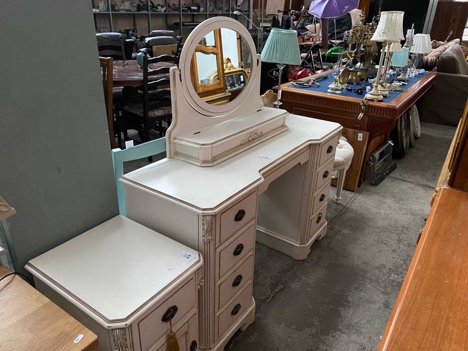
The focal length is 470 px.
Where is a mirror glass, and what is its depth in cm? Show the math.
Pixel: (221, 66)
Edges: (212, 104), (228, 29)
Span in the image = √((228 - 212)² + (104 - 29)²) = 77 px
True span ≈ 47.9 cm
Depth = focal length × true span / span in the image = 470 × 47.9 / 77 = 292.4 cm
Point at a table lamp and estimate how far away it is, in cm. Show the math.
Pixel: (387, 38)
Edges: (375, 100), (393, 11)
Span in the image = √((393 - 375)² + (100 - 11)²) = 91 px
True span ≈ 77.7 cm
Depth = focal length × true span / span in the image = 470 × 77.7 / 91 = 401.3 cm
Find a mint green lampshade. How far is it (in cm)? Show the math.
Pixel: (281, 47)
Edges: (263, 48), (298, 47)
Span in the image = √((298 - 263)² + (48 - 47)²) = 35 px
True span ≈ 26.5 cm
Depth = focal length × true span / span in the image = 470 × 26.5 / 35 = 355.9 cm
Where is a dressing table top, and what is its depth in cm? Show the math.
Pixel: (230, 169)
Edges: (124, 182), (341, 128)
Span in the image = √((341 - 124)² + (182 - 128)²) = 224 px
True span ≈ 126.9 cm
Depth = focal length × true span / span in the image = 470 × 126.9 / 224 = 266.3 cm
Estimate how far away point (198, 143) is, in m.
2.716
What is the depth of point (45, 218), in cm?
238.9
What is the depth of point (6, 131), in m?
2.199
